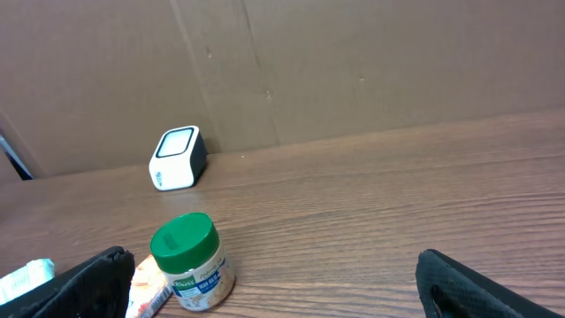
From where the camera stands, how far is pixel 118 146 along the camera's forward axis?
2.514ft

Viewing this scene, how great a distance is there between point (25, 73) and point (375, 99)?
0.855 meters

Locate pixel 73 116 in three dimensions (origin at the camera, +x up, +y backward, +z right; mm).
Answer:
(113, -752, -555)

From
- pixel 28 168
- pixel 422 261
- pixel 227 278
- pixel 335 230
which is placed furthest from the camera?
pixel 28 168

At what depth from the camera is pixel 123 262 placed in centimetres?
8.9

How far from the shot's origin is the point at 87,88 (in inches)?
27.41

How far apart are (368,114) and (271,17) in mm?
271

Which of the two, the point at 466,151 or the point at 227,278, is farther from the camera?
the point at 466,151

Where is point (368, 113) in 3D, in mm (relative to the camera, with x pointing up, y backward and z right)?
(93, -592, 177)

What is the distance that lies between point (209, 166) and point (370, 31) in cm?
42.4

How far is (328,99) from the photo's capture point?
23.39 inches

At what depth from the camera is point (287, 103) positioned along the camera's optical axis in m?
0.613

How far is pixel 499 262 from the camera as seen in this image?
277mm

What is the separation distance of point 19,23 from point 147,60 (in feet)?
1.048

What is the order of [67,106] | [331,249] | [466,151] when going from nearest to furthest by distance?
[331,249] → [466,151] → [67,106]

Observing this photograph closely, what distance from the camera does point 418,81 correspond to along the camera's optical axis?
0.545 m

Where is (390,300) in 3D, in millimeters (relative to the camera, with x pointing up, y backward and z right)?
(-132, -268, 101)

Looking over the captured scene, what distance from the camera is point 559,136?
1.431 ft

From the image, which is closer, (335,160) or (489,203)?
(489,203)

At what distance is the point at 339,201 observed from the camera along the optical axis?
418 millimetres

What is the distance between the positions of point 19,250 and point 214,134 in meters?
0.416

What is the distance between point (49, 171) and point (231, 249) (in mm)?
831

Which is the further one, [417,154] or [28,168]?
[28,168]
